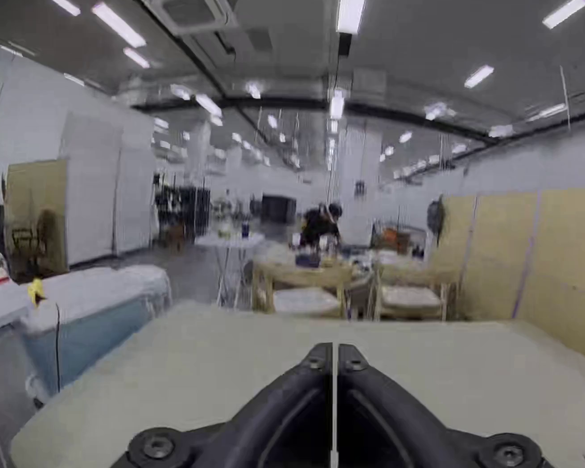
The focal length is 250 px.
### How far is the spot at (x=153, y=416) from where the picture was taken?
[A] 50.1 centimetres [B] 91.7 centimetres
[A] 50.1 centimetres

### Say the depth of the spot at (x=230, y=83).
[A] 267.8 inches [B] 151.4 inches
[A] 267.8 inches

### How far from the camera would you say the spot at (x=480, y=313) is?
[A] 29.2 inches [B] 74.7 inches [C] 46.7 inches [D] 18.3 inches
[B] 74.7 inches

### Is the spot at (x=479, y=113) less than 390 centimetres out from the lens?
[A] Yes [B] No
[B] No

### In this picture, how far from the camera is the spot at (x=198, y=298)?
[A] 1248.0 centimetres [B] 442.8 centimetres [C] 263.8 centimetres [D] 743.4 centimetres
[C] 263.8 centimetres

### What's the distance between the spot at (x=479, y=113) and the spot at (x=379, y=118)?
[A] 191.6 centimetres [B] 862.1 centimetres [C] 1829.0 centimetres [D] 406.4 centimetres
[D] 406.4 centimetres

